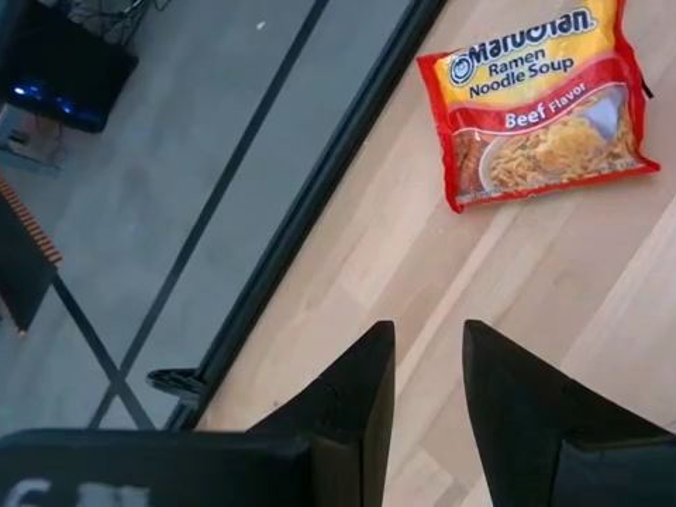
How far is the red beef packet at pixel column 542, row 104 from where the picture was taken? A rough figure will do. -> Somewhere near 0.28 metres.
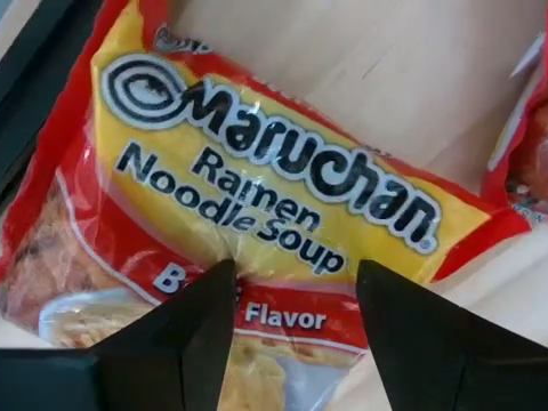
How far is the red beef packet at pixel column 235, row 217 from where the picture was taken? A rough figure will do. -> Somewhere near 0.10 metres.
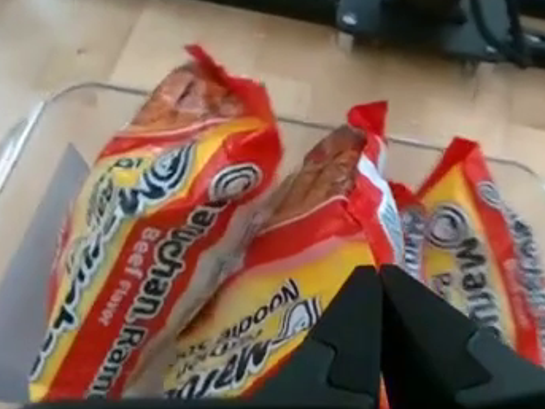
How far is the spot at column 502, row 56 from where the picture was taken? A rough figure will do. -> Somewhere near 0.37 metres.
